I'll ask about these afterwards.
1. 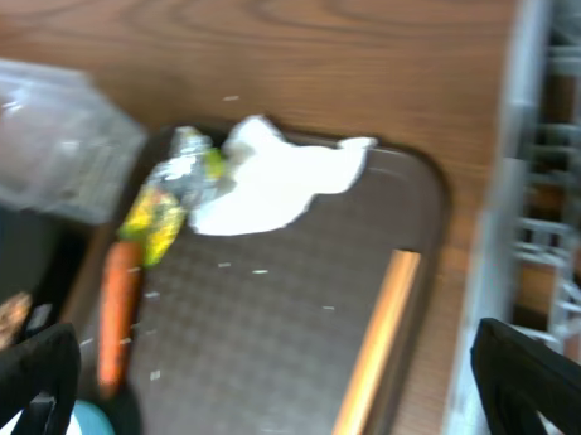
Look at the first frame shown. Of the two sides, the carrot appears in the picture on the left.
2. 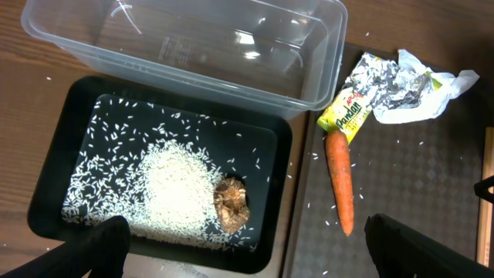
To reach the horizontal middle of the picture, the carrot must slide left.
